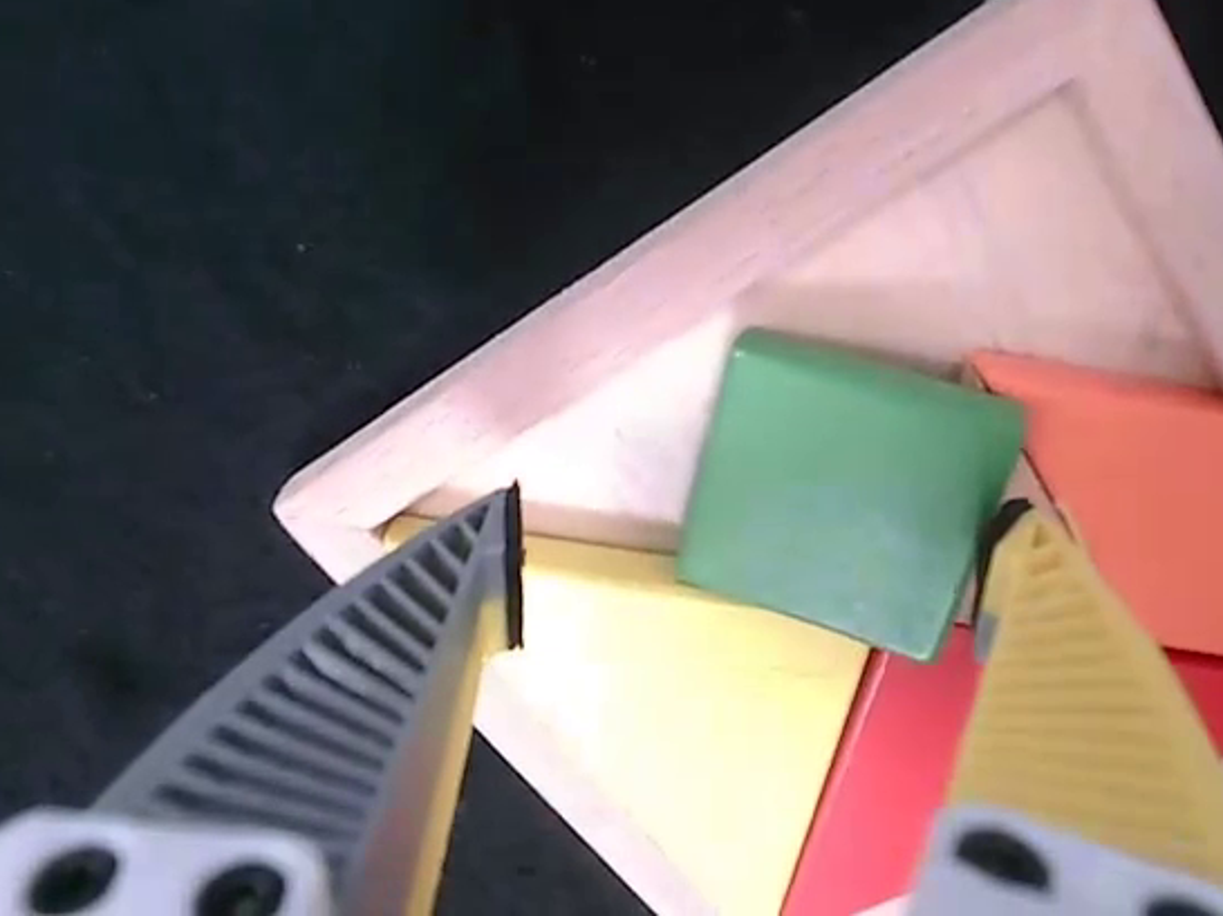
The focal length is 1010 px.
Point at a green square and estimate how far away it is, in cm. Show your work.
Location: (854, 473)
Edges: (703, 448), (977, 534)
Size in pixels = sqrt((977 - 703)^2 + (534 - 448)^2) = 287 px
Actual size: about 3.7 cm
Distance from the camera = focal length * actual size / size in pixels = 1010 * 3.7 / 287 = 13.0 cm
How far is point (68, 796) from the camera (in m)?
0.175
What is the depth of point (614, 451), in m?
0.147
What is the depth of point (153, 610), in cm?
16.0
